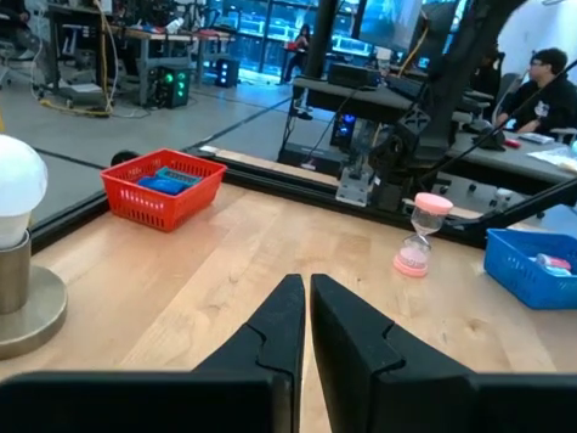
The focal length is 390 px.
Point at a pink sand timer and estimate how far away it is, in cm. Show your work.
Position in the image: (433, 206)
Endpoints: (405, 274), (436, 196)
Size in pixels = sqrt((436 - 405)^2 + (274 - 196)^2) = 84 px
Actual size ≈ 10.4 cm
Depth = focal length * actual size / size in pixels = 390 * 10.4 / 84 = 48.3 cm
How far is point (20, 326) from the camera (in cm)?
29.4
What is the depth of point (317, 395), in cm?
30.7
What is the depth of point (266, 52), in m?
4.840
